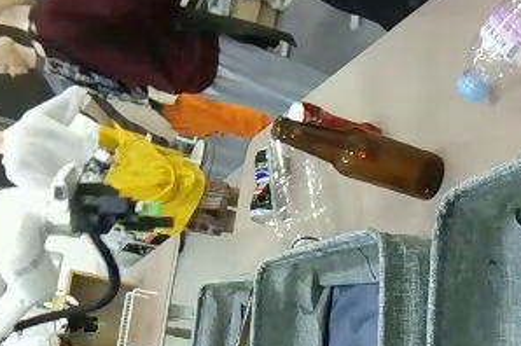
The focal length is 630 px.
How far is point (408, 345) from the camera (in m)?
0.57
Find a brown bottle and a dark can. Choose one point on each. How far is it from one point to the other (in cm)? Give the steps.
Brown bottle: at (369, 158), depth ≈ 66.2 cm
Dark can: at (261, 196), depth ≈ 120.7 cm
Difference in the image plane ≈ 15.8 cm
Depth difference = 120.7 - 66.2 = 54.5 cm
Total distance = √(difference in the image plane² + depth difference²) = √(15.8² + 54.5²) = 56.7 cm
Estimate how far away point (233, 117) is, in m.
2.85
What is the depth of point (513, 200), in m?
0.51
